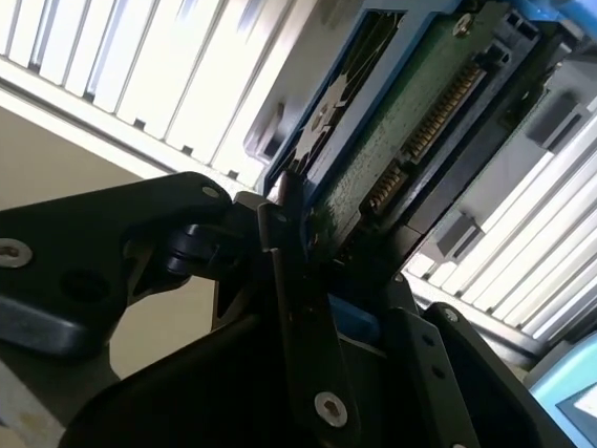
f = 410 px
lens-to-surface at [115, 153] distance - 32.9 centimeters
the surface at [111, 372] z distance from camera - 6.4 centimeters
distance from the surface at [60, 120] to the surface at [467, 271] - 36.4 centimeters
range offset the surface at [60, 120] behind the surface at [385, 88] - 20.1 centimeters
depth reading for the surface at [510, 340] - 41.3 centimeters
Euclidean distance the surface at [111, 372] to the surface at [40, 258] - 2.2 centimeters
